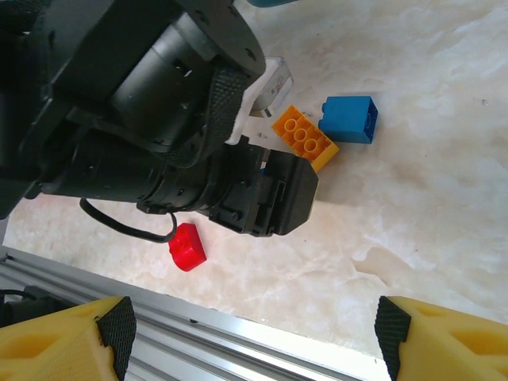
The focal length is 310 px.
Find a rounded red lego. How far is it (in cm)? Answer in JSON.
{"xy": [186, 246], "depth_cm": 35.1}
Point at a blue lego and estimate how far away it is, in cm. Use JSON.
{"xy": [350, 117], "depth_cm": 26.3}
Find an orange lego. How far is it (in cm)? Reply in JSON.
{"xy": [307, 142], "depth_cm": 29.0}
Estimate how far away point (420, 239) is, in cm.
24.6
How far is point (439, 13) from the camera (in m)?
0.270
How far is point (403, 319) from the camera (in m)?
0.078
